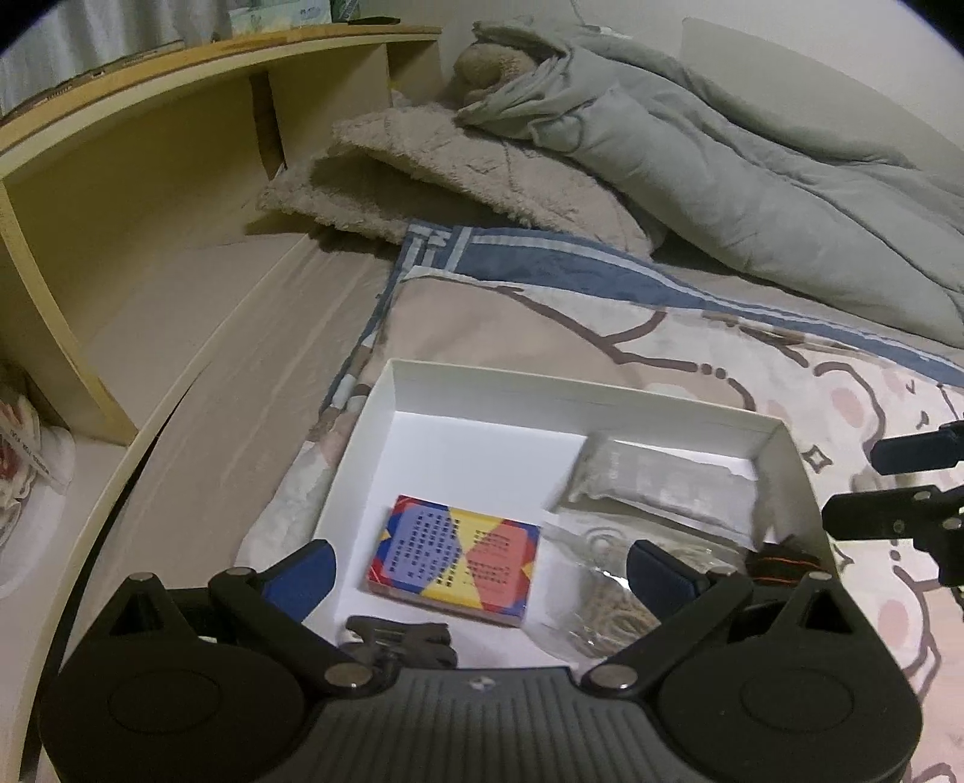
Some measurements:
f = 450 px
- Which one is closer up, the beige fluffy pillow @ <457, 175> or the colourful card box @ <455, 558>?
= colourful card box
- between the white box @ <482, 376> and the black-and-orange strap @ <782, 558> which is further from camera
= white box
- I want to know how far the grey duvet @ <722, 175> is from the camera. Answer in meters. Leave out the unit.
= 0.470
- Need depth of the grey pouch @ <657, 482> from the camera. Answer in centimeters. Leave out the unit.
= 28.7
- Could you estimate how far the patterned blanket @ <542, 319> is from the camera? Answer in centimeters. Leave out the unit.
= 41.7
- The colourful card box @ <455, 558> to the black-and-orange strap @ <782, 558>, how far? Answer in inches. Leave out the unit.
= 7.6
